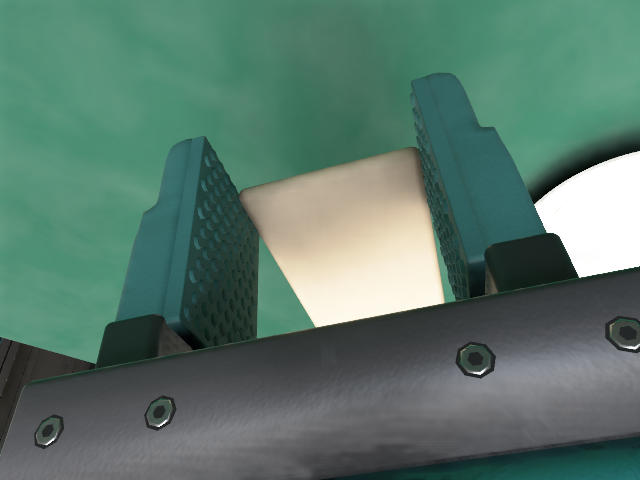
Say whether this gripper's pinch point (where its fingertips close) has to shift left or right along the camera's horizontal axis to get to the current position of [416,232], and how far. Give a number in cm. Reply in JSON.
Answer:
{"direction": "right", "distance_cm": 2.8}

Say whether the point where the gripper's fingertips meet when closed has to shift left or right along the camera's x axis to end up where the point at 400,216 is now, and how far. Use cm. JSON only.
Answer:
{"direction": "right", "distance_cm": 2.2}

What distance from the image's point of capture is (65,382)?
0.076 m

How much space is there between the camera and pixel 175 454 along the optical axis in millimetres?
64

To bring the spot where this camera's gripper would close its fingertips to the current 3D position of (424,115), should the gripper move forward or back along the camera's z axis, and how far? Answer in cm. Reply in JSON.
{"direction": "back", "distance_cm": 2.7}

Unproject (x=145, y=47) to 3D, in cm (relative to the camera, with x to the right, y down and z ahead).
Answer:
(-7.2, -7.9, 20.2)

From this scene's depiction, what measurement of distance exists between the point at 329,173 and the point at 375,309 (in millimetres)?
69

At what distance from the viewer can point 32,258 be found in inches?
11.90

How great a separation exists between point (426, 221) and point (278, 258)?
4.6cm

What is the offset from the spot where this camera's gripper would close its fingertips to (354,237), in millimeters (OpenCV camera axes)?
(9, 19, 17)

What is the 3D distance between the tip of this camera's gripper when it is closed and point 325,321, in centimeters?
7.4

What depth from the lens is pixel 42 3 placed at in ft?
0.612

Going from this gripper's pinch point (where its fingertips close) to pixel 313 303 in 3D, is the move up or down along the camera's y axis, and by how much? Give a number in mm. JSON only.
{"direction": "down", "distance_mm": 42}

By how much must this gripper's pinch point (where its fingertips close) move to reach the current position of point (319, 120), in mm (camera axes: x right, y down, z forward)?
(-1, -37, 106)

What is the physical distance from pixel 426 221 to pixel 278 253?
0.045 m

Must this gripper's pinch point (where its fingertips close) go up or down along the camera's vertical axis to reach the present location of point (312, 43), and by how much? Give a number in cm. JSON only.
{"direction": "up", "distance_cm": 6.2}

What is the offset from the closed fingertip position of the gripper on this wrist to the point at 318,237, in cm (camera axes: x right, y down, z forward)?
(-0.2, 1.9, 1.6)

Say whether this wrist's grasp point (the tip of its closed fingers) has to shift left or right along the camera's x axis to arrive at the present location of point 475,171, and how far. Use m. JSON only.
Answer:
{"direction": "right", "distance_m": 0.027}

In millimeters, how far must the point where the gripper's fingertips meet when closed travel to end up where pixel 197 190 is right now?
37

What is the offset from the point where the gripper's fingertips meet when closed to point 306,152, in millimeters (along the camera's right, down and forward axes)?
(-8, -25, 121)
